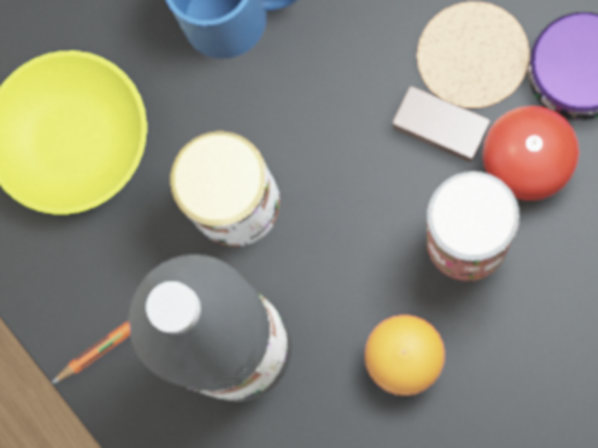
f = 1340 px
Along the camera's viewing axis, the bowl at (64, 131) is 1.161 m out.
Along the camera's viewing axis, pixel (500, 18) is 1.143 m out.
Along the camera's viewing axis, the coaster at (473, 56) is 1.139 m out.
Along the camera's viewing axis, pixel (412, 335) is 1.052 m out.
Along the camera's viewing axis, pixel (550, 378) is 1.091 m out.
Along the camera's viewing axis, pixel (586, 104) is 1.092 m out.
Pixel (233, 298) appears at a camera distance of 0.868 m.
